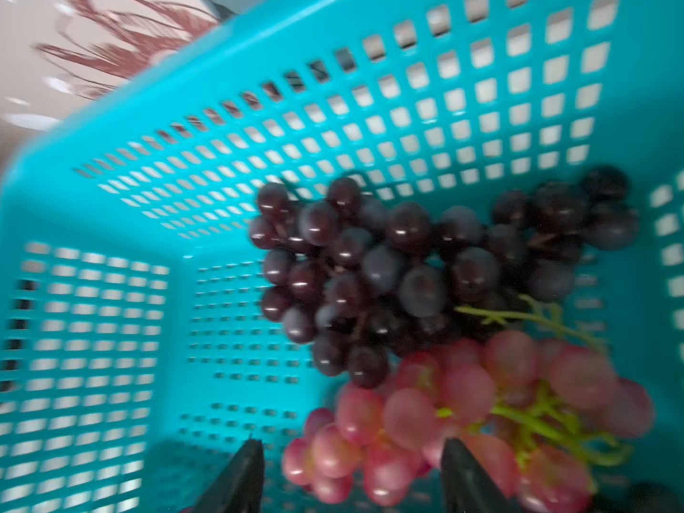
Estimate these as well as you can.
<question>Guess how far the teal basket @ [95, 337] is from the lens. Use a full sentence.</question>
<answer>The camera is separated from the teal basket @ [95, 337] by 21.1 cm.</answer>
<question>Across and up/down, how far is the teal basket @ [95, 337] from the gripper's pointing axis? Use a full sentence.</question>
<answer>The alignment correction needed for the teal basket @ [95, 337] in gripper coordinates is 17.0 cm left and 4.2 cm down.</answer>
